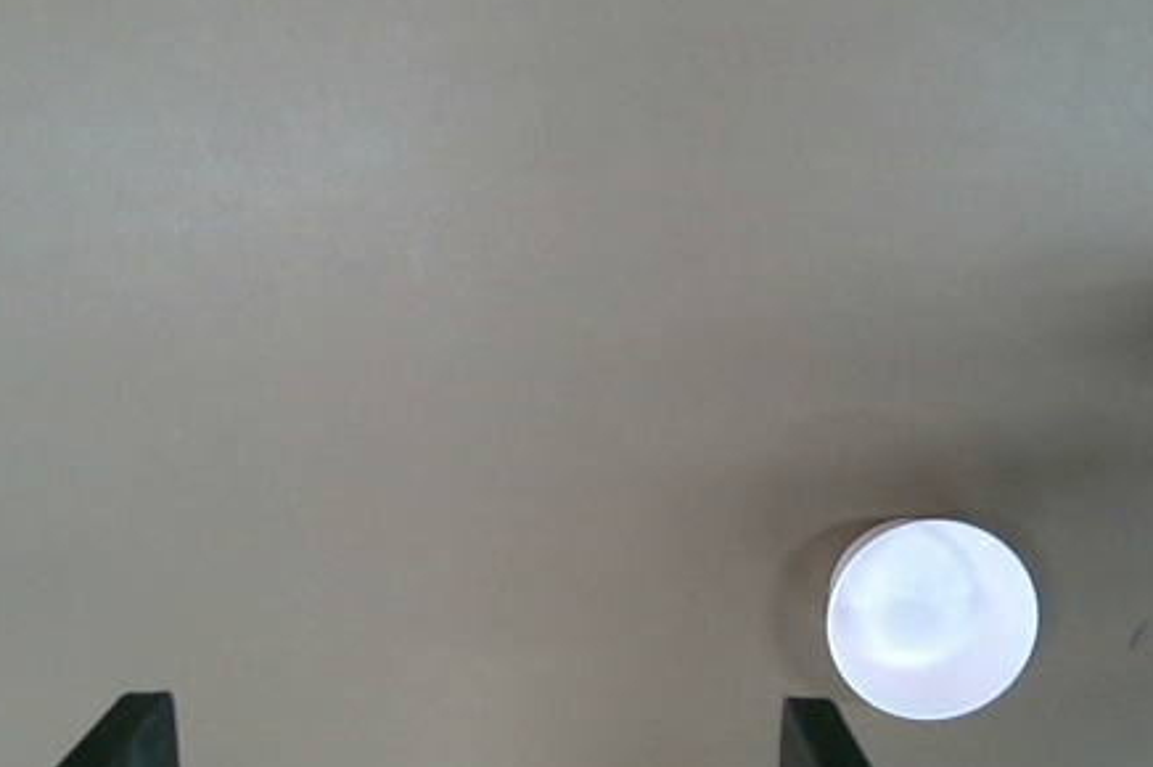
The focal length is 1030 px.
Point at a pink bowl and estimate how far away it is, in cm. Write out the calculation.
Position in the image: (934, 617)
Edge pixels: (826, 620), (1040, 620)
Size in the image = 1040 - 826 = 214 px
Real size ~ 12.5 cm
Depth = focal length * real size / size in the image = 1030 * 12.5 / 214 = 60.2 cm
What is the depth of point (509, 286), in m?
0.603
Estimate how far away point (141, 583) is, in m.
0.641
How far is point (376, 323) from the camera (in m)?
0.610
